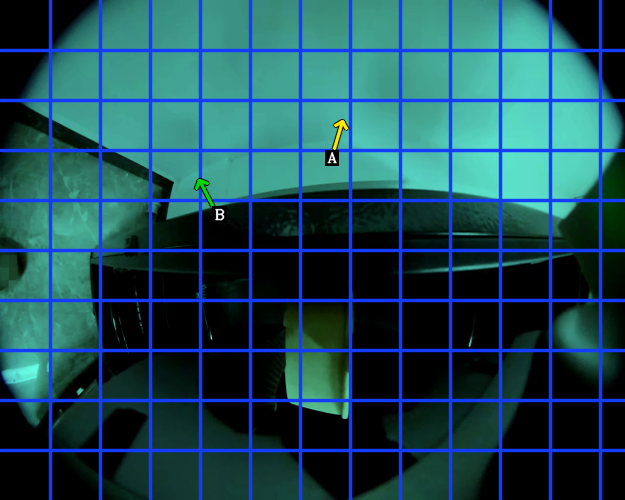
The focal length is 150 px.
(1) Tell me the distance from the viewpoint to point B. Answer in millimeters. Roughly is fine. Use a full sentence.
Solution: Relative to the camera, point B sits at a depth of 411 millimetres.
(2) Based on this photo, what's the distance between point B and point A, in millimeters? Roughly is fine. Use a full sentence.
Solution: In the real scene, point B and point A are separated by 493 millimetres, point to point.
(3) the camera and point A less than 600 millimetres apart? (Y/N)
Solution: Y.
